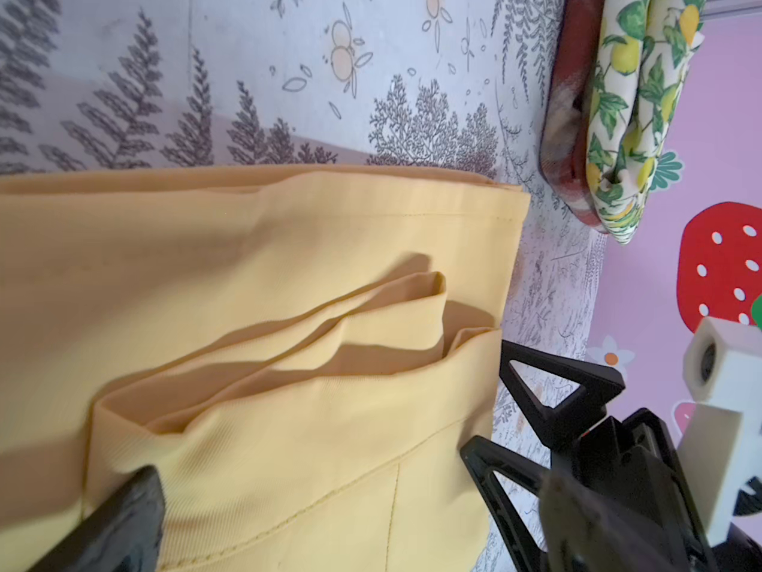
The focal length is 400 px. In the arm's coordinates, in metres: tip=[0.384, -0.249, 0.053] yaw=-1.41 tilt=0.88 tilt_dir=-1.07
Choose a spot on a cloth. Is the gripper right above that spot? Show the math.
Cloth: pixel (263, 313)
Going straight down, the gripper lands at: (271, 440)
Error right in the image ≈ 0.005 m
Error up in the image ≈ 0.033 m
Image right, in the arm's axes = (cos(yaw), sin(yaw)) = (cos(-1.41), sin(-1.41)) = (0.160, -0.987)
Image up, in the arm's axes = (-sin(yaw), cos(yaw)) = (0.987, 0.160)
Move = error right · image right + error up · image up = 0.005 · (0.160, -0.987) + 0.033 · (0.987, 0.160) = (0.033, 0.000) m
Target = tip + move = (0.384, -0.249) + (0.033, 0.000) = (0.417, -0.249) m
Length of the move = √(0.033² + 0.000²) = 0.033 m
Lined up (within 0.02 m)? 0.033 ≥ 0.02, so no
